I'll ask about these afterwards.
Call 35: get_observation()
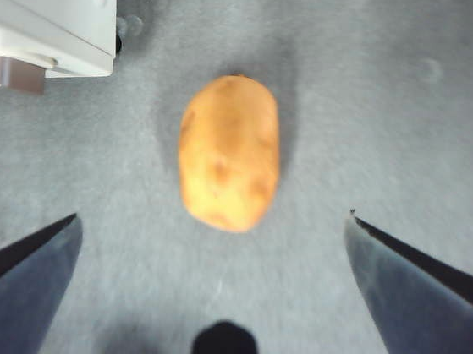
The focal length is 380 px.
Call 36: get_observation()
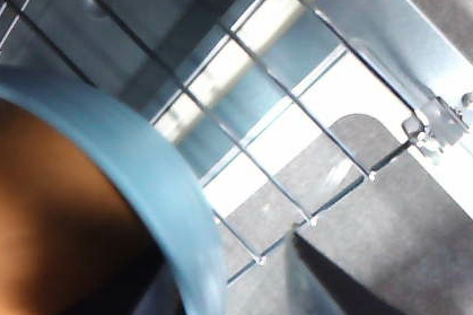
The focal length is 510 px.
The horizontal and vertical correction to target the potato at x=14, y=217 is 5 centimetres left and 2 centimetres up.
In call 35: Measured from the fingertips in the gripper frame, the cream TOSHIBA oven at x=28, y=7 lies 9 centimetres left, 7 centimetres up and 7 centimetres forward.
